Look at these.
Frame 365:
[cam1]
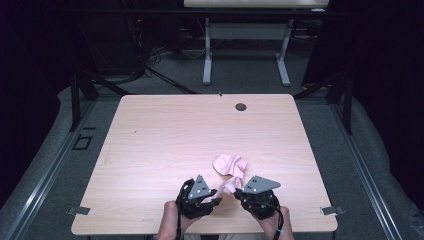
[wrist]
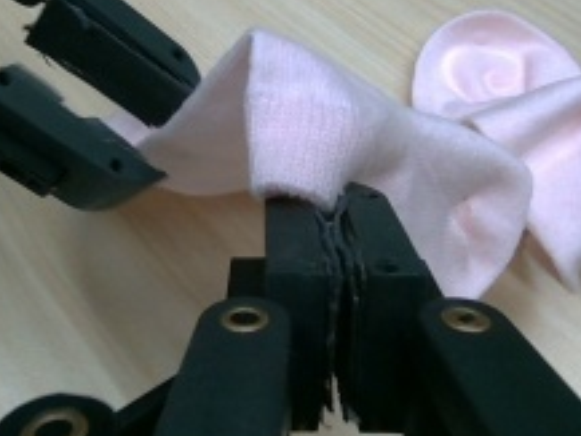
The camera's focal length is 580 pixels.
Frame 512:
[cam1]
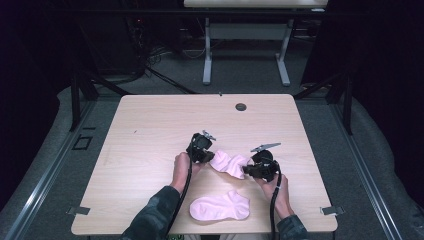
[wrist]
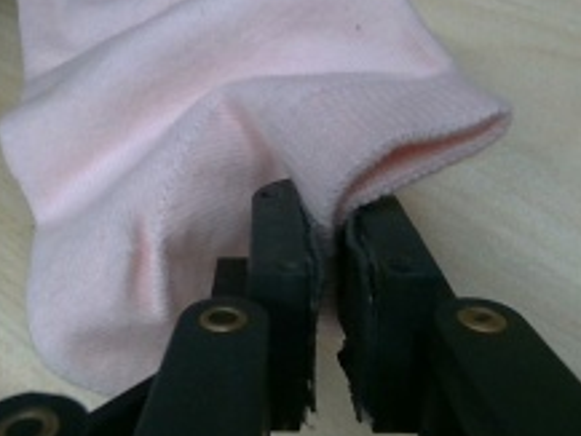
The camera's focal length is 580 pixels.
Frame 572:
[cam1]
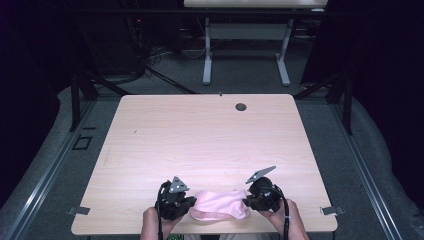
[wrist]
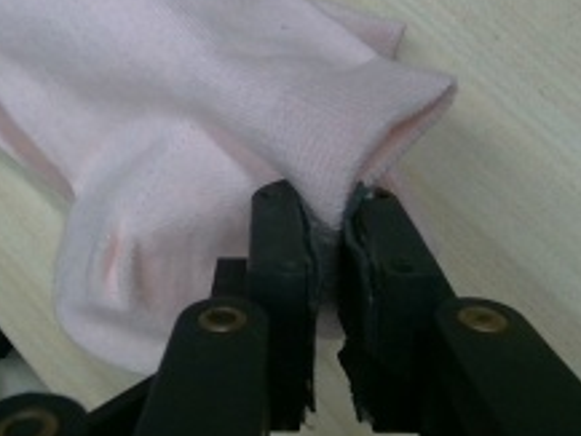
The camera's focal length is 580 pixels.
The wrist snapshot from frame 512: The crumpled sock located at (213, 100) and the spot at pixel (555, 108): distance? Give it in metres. Roughly 0.085 meters.
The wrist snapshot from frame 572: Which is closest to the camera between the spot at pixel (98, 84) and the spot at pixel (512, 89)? the spot at pixel (98, 84)
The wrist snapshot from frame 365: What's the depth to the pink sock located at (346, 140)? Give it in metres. Looks like 0.094 meters.
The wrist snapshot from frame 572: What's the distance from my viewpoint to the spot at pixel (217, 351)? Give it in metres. It's 0.064 meters away.
